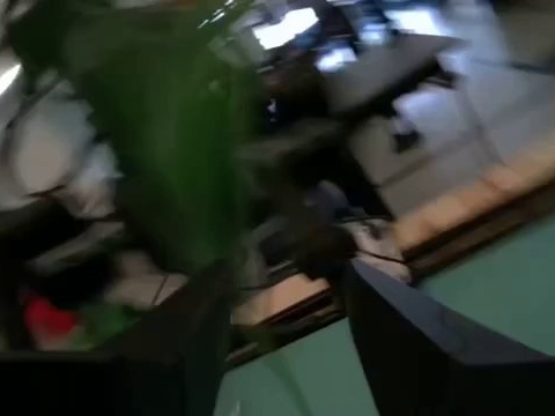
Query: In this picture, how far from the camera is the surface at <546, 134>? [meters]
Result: 2.094 meters or so.
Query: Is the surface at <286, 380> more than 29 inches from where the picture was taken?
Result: no
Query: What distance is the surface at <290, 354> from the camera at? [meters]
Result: The surface at <290, 354> sits about 0.565 meters away.
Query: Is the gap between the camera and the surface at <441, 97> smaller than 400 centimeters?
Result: yes
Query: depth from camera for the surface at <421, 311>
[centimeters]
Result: I'd estimate 7.5 centimeters.
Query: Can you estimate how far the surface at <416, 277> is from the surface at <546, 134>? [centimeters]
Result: That's roughly 205.0 centimeters.
